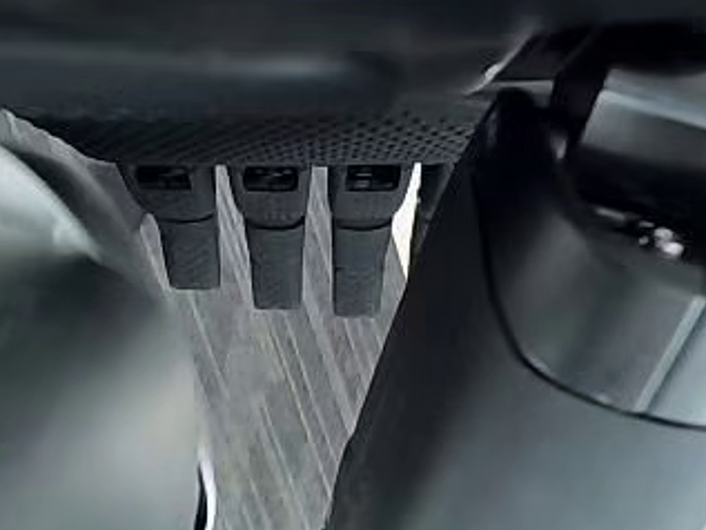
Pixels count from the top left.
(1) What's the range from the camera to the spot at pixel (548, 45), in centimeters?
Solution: I'd estimate 6.2 cm.
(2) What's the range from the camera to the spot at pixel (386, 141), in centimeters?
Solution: I'd estimate 9.8 cm.
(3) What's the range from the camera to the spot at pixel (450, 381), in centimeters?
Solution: I'd estimate 6.9 cm.
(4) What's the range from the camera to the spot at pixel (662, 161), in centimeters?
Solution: I'd estimate 6.2 cm.
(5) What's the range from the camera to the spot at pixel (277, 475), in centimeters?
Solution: I'd estimate 62.2 cm.
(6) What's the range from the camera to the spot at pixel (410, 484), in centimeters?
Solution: I'd estimate 7.5 cm.
